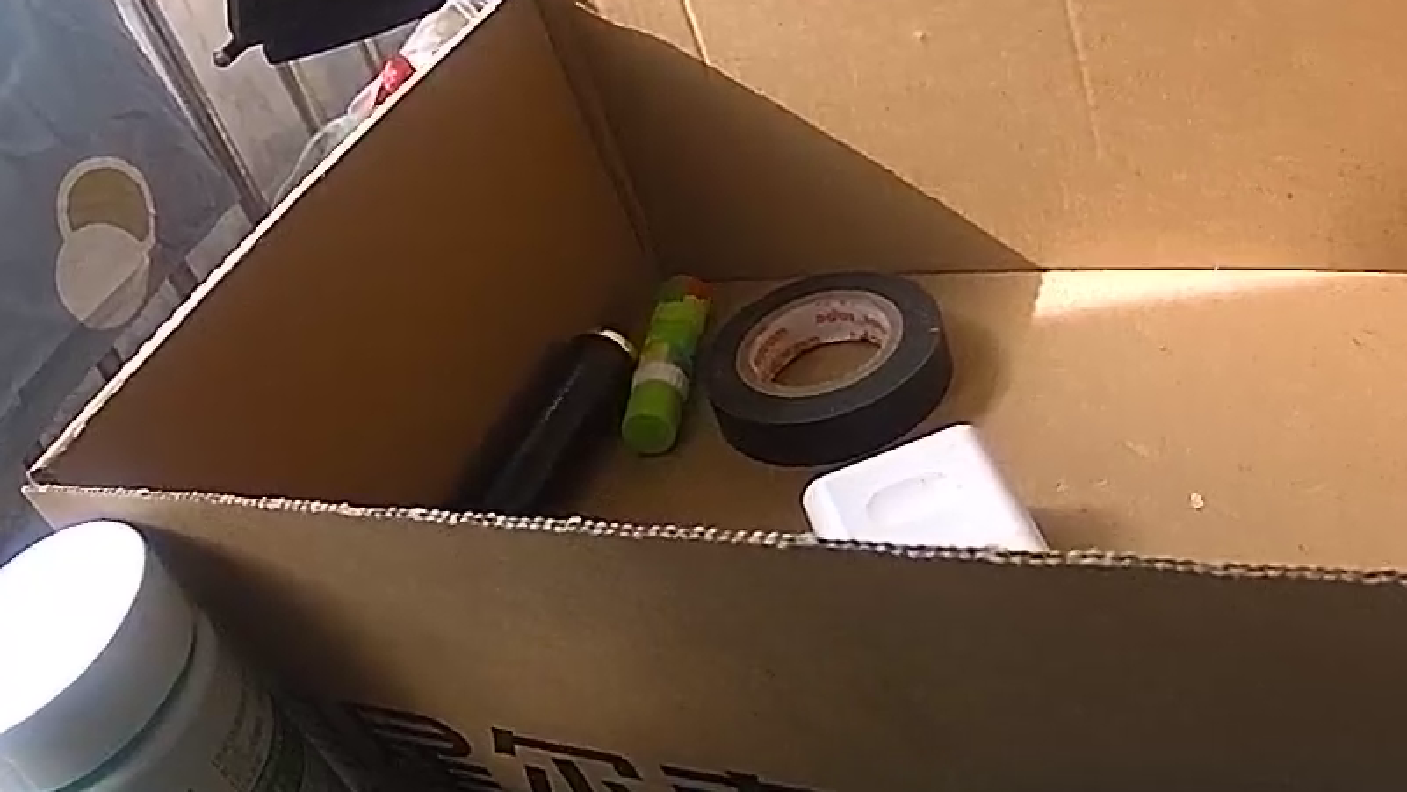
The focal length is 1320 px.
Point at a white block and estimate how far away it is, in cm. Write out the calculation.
Location: (921, 503)
Endpoints: (814, 480), (1013, 490)
Size in pixels = √((1013 - 814)² + (490 - 480)²) = 199 px
True size ≈ 4.5 cm
Depth = focal length · true size / size in pixels = 1320 · 4.5 / 199 = 29.8 cm
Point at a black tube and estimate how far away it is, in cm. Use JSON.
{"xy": [543, 424], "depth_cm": 36.9}
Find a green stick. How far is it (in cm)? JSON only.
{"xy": [663, 364], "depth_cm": 36.8}
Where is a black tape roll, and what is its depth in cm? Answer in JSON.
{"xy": [831, 364], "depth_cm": 36.2}
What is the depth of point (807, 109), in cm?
35.9
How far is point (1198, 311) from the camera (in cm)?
32.6
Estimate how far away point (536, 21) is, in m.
0.368
